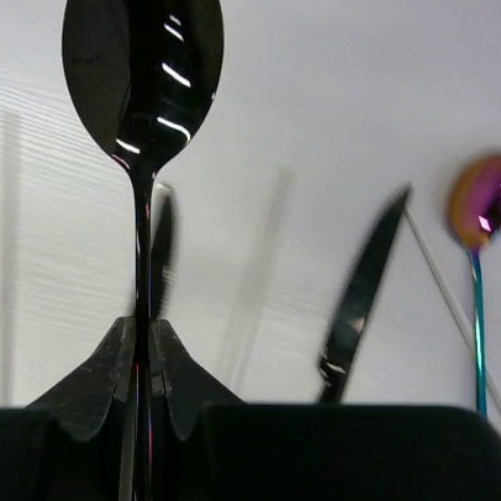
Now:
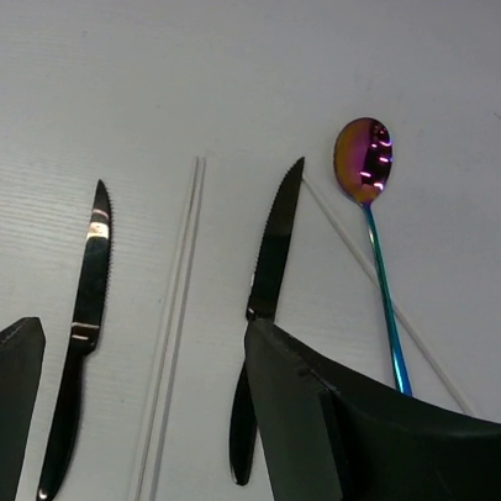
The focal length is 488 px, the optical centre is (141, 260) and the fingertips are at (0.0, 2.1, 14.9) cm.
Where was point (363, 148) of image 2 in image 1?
[489, 192]
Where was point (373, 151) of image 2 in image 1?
[499, 197]
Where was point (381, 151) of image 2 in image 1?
out of view
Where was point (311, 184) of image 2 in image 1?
[414, 218]
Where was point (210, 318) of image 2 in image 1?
[278, 364]
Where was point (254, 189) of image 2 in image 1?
[347, 216]
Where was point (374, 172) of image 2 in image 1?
[492, 217]
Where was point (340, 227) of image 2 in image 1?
[439, 274]
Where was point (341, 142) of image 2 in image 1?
[463, 179]
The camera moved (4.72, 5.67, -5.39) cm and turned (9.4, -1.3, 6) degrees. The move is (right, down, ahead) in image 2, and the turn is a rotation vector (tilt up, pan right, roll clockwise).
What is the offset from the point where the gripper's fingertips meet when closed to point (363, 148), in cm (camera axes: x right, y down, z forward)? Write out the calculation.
In image 1: (489, 192)
Lens distortion: small
Corrected for the turn = (489, 192) rotated by (-9.4, 1.3, -6) degrees = (496, 235)
Shift in x = 496 - 363 = 133 px
Pixels from centre = 496 - 141 = 355 px
Depth = (focal length * move right - pixels from centre * move ahead) / shift = (488 * 4.72 - 355 * (-5.39)) / 133 = (2303.36 - (-1913.45)) / 133 = 4216.81 / 133 = 31.7 cm
Right of the camera ~ 14.6 cm
Down from the camera ~ -7.4 cm
From the fingertips = (right, down, depth) - fingertips = (14.6, -7.4, 31.7) - (0.0, 2.1, 14.9) = (14.6, -9.5, 16.8) cm
Between the fingers? no
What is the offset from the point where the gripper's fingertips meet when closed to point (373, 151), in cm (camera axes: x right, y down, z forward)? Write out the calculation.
In image 1: (499, 197)
Lens distortion: small
Corrected for the turn = (499, 197) rotated by (-9.4, 1.3, -6) degrees = (507, 239)
Shift in x = 507 - 373 = 134 px
Pixels from centre = 507 - 141 = 366 px
Depth = (focal length * move right - pixels from centre * move ahead) / shift = (488 * 4.72 - 366 * (-5.39)) / 134 = (2303.36 - (-1972.74)) / 134 = 4276.1 / 134 = 31.9 cm
Right of the camera ~ 15.3 cm
Down from the camera ~ -7.2 cm
From the fingertips = (right, down, depth) - fingertips = (15.3, -7.2, 31.9) - (0.0, 2.1, 14.9) = (15.3, -9.3, 17.0) cm
Between the fingers? no
